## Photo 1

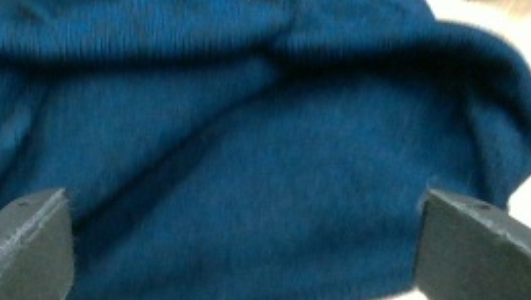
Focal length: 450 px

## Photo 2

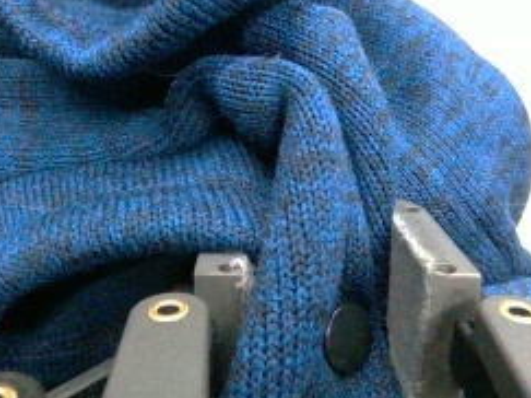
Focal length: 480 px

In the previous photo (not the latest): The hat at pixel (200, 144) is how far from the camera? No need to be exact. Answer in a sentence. I'd say 15 centimeters.
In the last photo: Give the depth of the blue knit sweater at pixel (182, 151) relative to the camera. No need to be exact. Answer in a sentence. That's 9 centimeters.
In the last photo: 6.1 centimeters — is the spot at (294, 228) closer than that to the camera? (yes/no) No
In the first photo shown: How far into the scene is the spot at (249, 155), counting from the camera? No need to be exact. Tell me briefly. About 15 centimeters.
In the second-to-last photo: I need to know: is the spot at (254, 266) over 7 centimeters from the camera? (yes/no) Yes
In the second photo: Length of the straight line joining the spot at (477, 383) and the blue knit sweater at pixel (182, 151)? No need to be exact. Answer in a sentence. I'd say 7 centimeters.
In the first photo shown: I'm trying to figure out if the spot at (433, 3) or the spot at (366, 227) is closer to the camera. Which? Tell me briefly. The spot at (366, 227), I think.
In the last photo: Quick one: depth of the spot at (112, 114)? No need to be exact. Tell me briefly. Depth: 10 centimeters.
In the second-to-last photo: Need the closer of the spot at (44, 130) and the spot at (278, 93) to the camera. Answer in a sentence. The spot at (44, 130) sits closer.
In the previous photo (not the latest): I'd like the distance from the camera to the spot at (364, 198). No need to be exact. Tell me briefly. About 15 centimeters.
